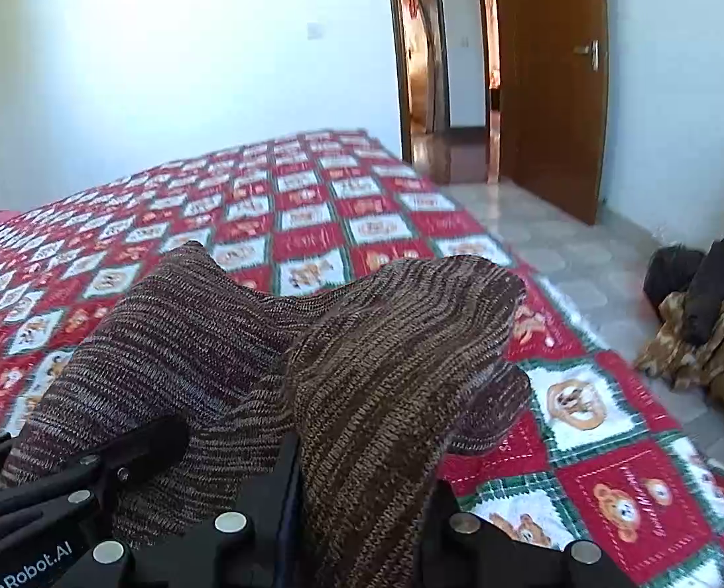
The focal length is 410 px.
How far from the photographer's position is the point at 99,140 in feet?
5.71

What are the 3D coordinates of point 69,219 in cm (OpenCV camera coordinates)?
(-77.5, -22.5, 87.6)

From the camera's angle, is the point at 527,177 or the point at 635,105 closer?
the point at 635,105

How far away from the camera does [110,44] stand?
1.52 metres

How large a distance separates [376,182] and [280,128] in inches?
61.70

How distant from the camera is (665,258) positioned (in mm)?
1183

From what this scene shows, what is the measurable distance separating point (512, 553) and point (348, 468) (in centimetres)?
4.6

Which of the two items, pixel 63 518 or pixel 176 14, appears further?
pixel 176 14

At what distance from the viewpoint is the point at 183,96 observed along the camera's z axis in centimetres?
180.7

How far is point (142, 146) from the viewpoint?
1850mm

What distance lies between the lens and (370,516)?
0.08 m

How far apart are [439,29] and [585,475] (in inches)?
156.50

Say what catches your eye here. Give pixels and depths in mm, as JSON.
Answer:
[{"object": "open brown door", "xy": [550, 67], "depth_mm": 1874}, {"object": "quilt", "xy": [637, 478], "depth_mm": 203}]

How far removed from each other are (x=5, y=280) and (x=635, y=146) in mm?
2419

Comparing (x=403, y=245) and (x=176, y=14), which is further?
(x=176, y=14)

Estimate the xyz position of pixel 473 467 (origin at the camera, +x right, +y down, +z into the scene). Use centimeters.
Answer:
(7.0, 10.5, 22.8)

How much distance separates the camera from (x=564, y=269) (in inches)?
63.25

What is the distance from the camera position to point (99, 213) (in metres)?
0.86
